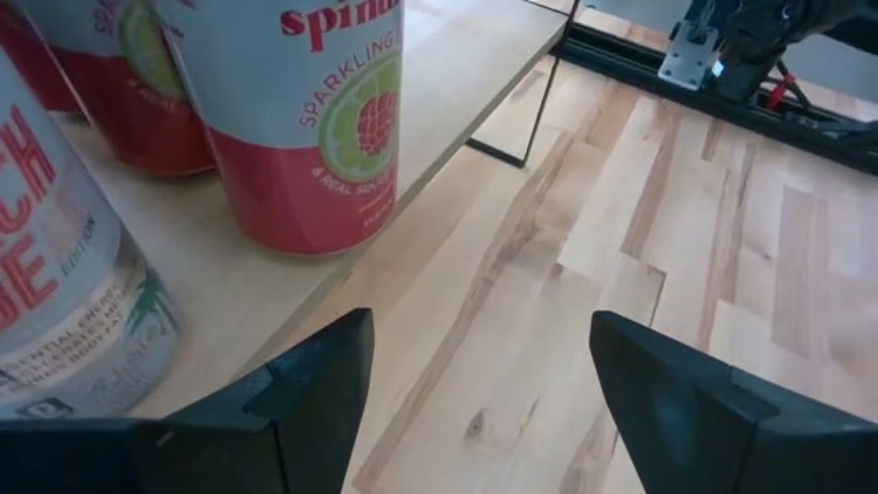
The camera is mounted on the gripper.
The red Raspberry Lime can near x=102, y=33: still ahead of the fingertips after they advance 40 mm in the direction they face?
Yep
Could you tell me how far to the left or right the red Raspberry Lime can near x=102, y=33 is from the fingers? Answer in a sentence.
The TCP must translate sideways to align with the red Raspberry Lime can near x=102, y=33, by 115 mm left.
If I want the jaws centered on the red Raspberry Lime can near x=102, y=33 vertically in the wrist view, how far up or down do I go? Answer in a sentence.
In the wrist camera image, the vertical offset of the red Raspberry Lime can near x=102, y=33 from the gripper's pointing line is 72 mm up.
